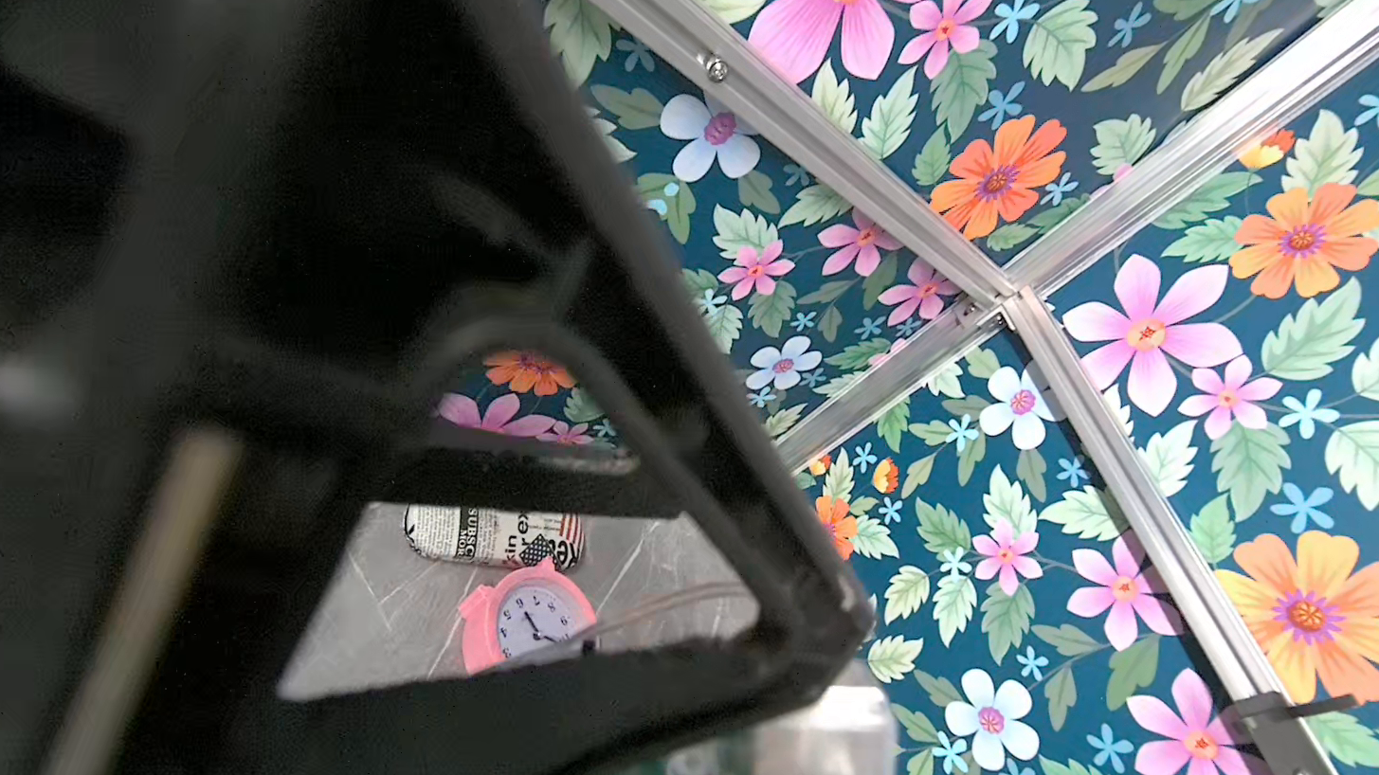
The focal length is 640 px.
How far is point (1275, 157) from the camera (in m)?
0.530
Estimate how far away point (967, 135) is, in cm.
50.7
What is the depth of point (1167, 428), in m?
0.560
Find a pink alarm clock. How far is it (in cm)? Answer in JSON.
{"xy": [530, 612], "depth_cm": 53.4}
